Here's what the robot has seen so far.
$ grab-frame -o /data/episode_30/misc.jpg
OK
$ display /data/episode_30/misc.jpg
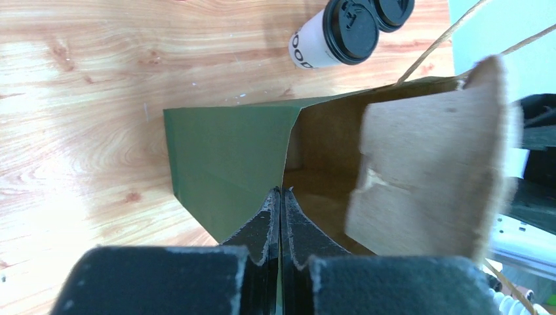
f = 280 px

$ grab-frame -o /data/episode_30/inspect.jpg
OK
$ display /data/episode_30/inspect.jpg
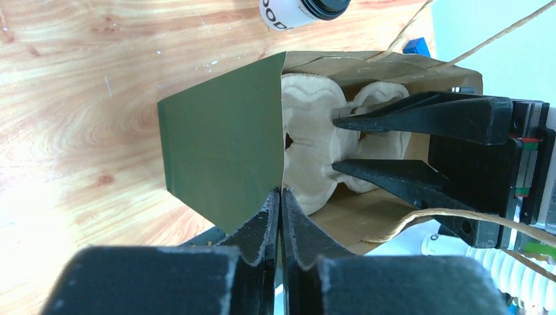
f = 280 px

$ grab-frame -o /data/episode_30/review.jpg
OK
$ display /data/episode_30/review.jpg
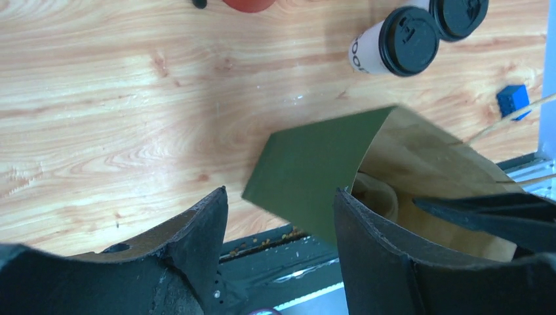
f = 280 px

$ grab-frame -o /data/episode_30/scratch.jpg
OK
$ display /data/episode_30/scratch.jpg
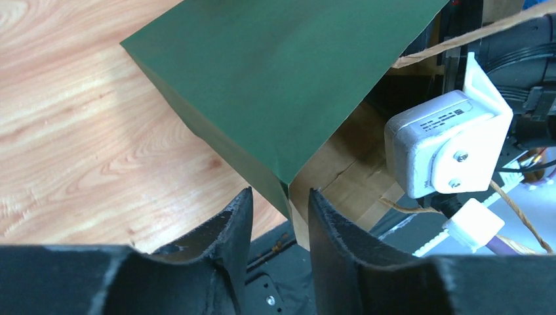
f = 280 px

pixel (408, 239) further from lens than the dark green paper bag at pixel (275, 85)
yep

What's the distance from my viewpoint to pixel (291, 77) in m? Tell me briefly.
The distance between the lens and pixel (291, 77) is 0.148 meters.

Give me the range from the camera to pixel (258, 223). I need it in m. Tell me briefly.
The z-distance from the camera to pixel (258, 223) is 0.388 meters.

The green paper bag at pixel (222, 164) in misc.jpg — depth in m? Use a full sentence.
The green paper bag at pixel (222, 164) in misc.jpg is at a depth of 0.204 meters.

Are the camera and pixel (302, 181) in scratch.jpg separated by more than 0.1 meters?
yep

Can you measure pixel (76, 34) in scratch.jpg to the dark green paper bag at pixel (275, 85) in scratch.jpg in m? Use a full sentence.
Measured in 3D, the distance from pixel (76, 34) in scratch.jpg to the dark green paper bag at pixel (275, 85) in scratch.jpg is 0.327 meters.

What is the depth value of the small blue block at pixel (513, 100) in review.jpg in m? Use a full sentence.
The z-distance from the camera to the small blue block at pixel (513, 100) in review.jpg is 0.570 meters.

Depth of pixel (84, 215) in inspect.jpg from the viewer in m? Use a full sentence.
Relative to the camera, pixel (84, 215) in inspect.jpg sits at a depth of 0.311 meters.

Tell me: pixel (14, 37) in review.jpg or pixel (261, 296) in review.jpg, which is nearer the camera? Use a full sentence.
Pixel (14, 37) in review.jpg and pixel (261, 296) in review.jpg differ in depth, and the closer of them is pixel (14, 37) in review.jpg.

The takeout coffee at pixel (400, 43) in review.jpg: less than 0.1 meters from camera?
nope

